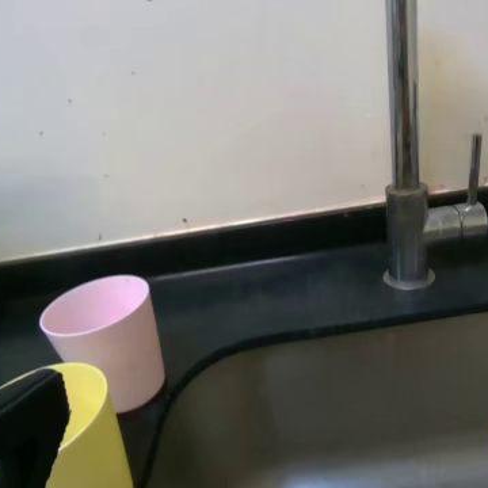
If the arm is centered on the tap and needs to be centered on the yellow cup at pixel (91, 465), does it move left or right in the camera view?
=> Left
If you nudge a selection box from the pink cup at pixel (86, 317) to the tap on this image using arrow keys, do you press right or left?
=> Right
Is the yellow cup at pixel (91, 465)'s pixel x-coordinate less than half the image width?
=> Yes
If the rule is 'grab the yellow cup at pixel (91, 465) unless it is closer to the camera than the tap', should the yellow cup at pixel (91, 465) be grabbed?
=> No
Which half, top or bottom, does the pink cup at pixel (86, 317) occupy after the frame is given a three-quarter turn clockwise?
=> Bottom
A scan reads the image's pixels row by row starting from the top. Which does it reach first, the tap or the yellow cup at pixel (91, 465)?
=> The tap
